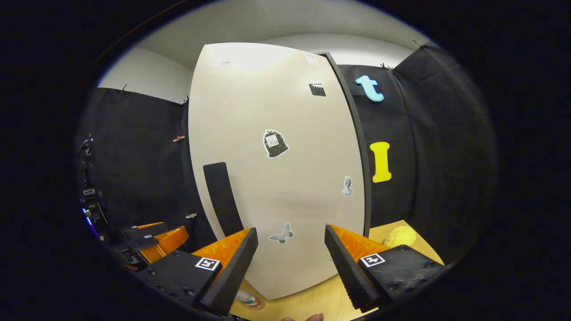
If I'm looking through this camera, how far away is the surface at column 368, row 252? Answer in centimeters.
7.1 cm

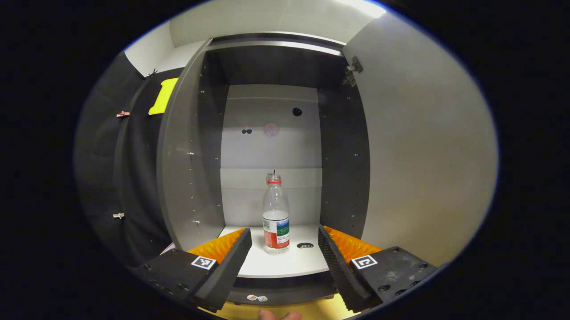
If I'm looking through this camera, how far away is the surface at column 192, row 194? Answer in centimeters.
24.9 cm

